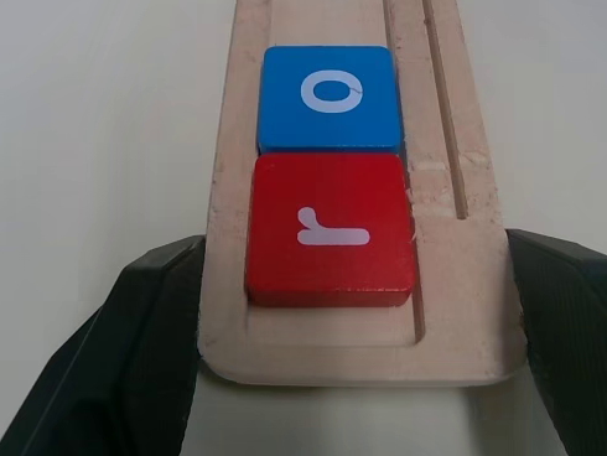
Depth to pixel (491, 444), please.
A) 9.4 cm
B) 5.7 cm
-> A
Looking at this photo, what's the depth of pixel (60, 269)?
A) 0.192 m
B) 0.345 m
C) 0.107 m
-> C
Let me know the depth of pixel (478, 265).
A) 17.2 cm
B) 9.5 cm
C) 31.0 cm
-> B
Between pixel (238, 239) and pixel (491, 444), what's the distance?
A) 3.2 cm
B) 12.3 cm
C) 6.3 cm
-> C
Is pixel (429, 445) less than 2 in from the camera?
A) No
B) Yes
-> A
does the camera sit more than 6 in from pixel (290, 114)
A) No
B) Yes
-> A
